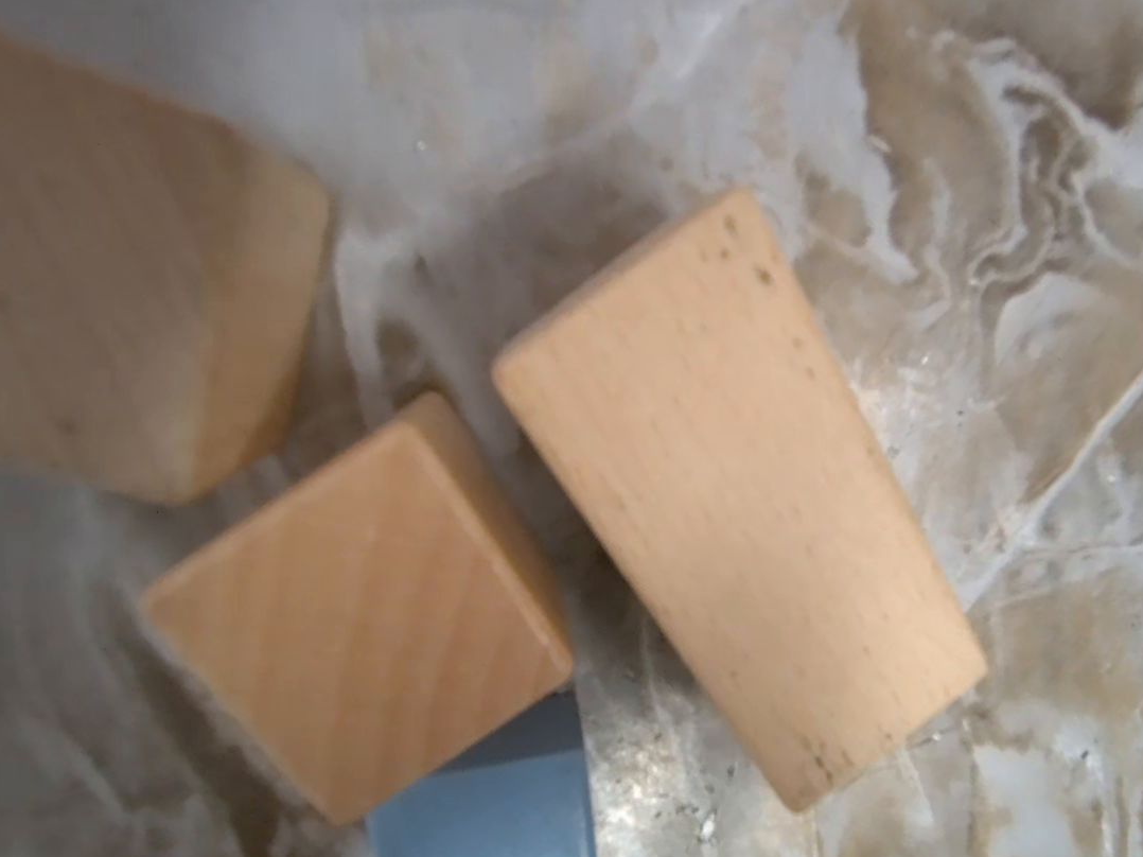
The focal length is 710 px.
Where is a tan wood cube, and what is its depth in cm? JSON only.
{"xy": [367, 624], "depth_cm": 6.8}
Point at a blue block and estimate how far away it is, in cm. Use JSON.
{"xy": [487, 844], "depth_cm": 9.4}
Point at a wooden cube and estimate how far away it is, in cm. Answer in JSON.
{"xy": [41, 274], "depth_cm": 5.5}
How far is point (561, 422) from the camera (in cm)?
6.6
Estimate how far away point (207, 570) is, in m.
0.063
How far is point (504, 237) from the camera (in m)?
0.088
